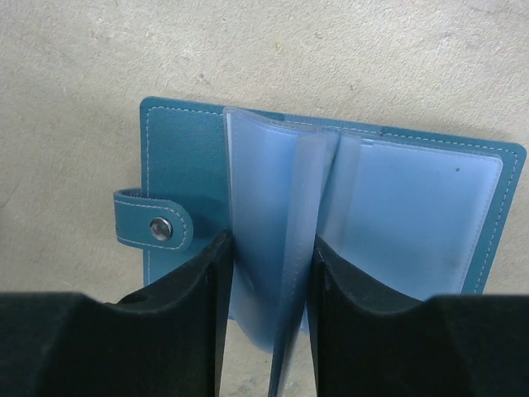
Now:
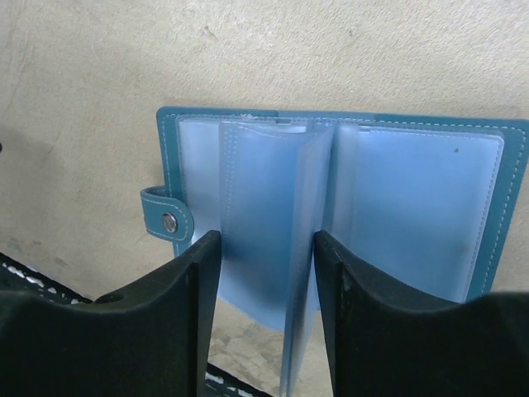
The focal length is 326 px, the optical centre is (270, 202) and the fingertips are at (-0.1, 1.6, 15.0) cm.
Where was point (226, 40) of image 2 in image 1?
[224, 89]
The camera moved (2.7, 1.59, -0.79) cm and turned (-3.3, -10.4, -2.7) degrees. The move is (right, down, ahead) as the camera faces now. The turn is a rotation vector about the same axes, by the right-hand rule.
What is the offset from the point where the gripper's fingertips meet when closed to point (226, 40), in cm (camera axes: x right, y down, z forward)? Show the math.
Same point in image 1: (224, 89)
Lens distortion: small
With the camera's turn undone = (224, 89) rotated by (3.3, 10.4, 2.7) degrees = (289, 68)
Disparity in x = 289 − 226 = 63 px
Pixels from centre = 289 − 270 = 19 px
Depth = (focal length × move right − pixels from centre × move ahead) / disparity = (326 × 2.7 − 19 × (-0.79)) / 63 = (880.2 − (-15.01)) / 63 = 895.21 / 63 = 14.2 cm
Right of the camera = (x − centre x) × depth / focal length = (226 − 270) × 14.2 / 326 = -1.9 cm
Down from the camera = (y − centre y) × depth / focal length = (40 − 202) × 14.2 / 326 = -7.1 cm
From the fingertips = (right, down, depth) − fingertips = (-1.9, -7.1, 14.2) − (-0.1, 1.6, 15.0) = (-1.8, -8.7, -0.8) cm
Between the fingers? no
